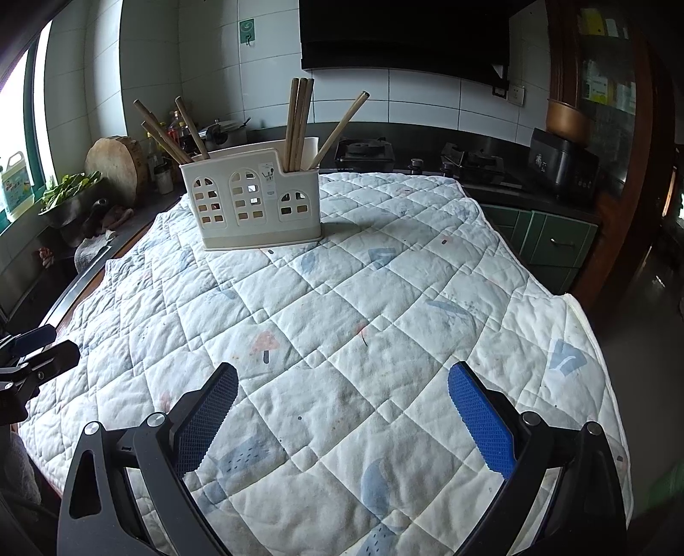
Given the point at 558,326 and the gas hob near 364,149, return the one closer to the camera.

The point at 558,326 is closer to the camera.

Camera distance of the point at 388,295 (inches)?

Roughly 11.2 inches.

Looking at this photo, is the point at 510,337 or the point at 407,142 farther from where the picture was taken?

Probably the point at 407,142.

